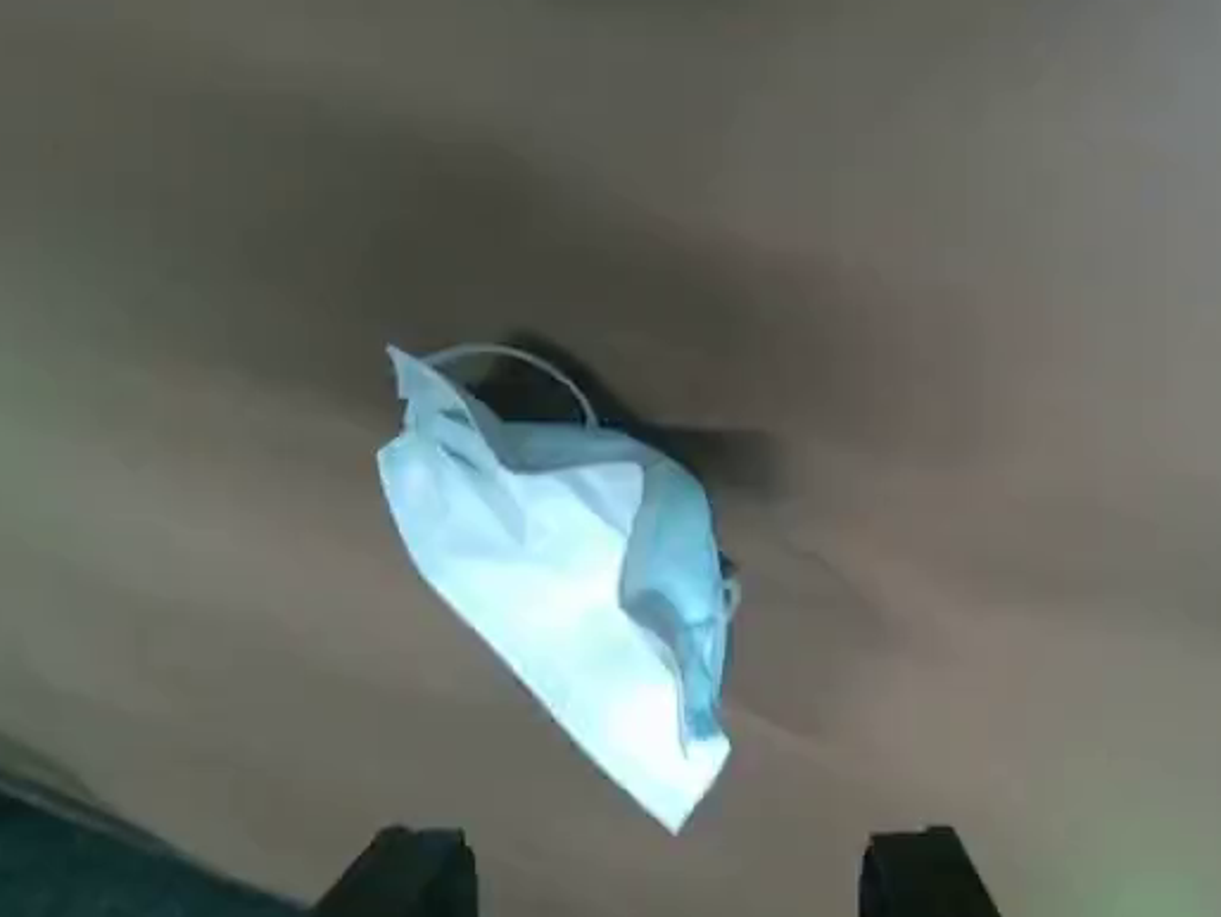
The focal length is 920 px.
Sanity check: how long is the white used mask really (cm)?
14.2

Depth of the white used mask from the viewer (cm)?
27.4

